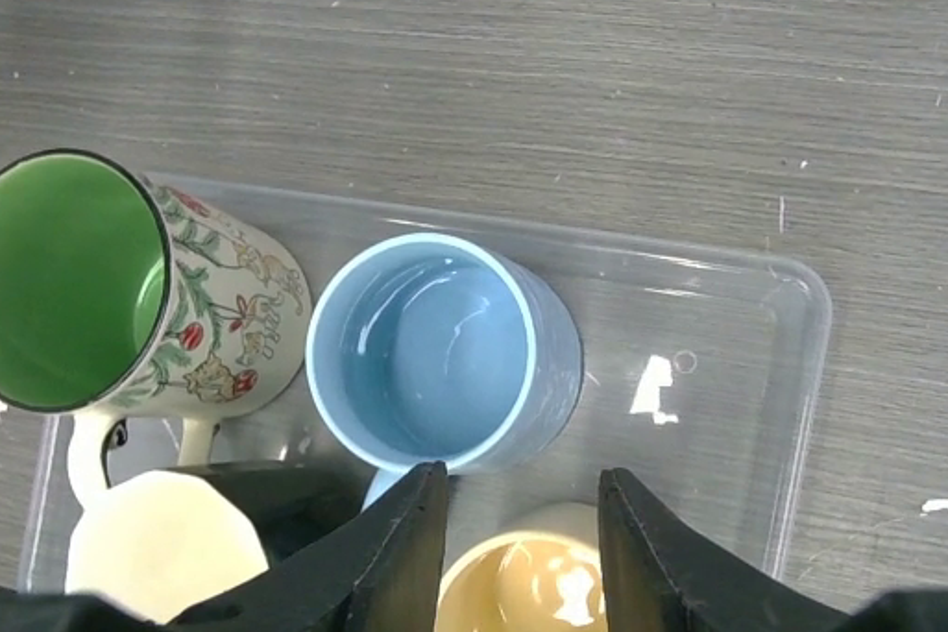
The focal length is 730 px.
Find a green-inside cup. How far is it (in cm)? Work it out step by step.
Position in the image: (58, 252)
Opposite edges: (60, 150), (60, 411)
Size in pixels = 411 - 150 = 261 px
True size: about 10.0 cm
Depth = focal length * true size / size in pixels = 730 * 10.0 / 261 = 28.0 cm
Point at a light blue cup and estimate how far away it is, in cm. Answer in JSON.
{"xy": [444, 353], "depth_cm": 35.3}
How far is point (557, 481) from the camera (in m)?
0.347
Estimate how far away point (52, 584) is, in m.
0.397
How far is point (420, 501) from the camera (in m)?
0.117
